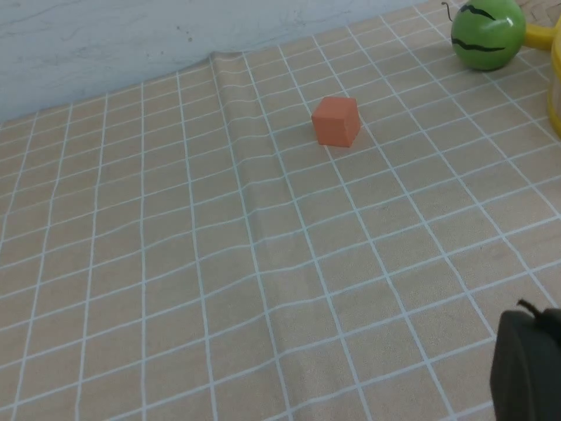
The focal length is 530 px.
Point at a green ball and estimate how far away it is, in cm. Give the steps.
Position in the image: (487, 33)
Edges: (451, 35), (525, 35)
Size in the image = 525 − 451 = 74 px
True size ≈ 7.4 cm
Distance from the camera = focal length × true size / size in the image = 530 × 7.4 / 74 = 53.0 cm
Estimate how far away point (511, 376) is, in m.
0.10
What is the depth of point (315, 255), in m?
0.43
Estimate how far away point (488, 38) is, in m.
0.54
